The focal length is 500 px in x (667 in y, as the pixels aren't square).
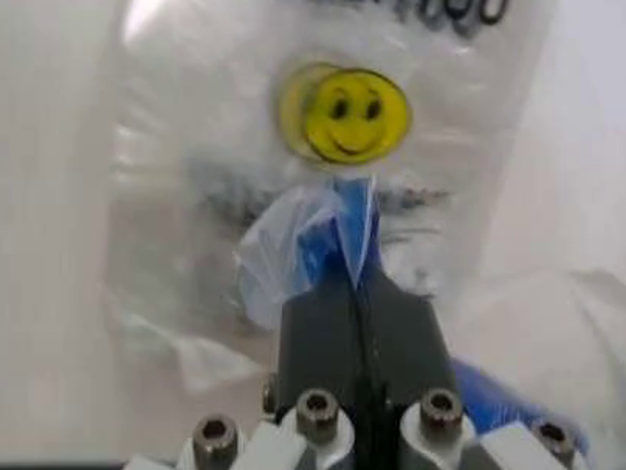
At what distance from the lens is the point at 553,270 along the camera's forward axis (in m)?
0.575

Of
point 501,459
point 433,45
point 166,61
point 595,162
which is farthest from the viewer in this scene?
point 595,162

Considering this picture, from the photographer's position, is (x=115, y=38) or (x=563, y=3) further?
(x=563, y=3)

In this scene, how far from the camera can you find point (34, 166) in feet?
1.305

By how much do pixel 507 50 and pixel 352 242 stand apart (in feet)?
1.223

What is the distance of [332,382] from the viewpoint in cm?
9.5

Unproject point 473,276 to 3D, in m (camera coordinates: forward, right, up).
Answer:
(0.530, 0.168, -0.034)

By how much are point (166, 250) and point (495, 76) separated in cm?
30.2

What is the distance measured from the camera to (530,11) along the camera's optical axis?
1.430ft

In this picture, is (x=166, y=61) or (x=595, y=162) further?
(x=595, y=162)

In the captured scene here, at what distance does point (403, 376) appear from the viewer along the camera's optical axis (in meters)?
0.095

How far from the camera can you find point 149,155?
1.188 ft

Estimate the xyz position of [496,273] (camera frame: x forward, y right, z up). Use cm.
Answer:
(55.3, 20.1, -3.3)

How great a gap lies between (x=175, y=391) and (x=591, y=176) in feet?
1.522

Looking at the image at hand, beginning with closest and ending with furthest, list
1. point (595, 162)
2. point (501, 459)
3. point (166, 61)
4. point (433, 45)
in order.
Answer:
point (501, 459)
point (166, 61)
point (433, 45)
point (595, 162)

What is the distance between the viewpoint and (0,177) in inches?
15.47

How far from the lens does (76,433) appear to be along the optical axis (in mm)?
476

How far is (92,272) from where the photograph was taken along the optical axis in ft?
1.421

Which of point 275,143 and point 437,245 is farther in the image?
point 437,245

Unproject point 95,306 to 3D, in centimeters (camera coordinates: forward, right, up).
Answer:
(44.2, -19.3, -4.8)

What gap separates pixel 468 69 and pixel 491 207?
0.114 meters

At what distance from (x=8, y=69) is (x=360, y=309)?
364 mm

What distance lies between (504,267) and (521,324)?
0.233 feet
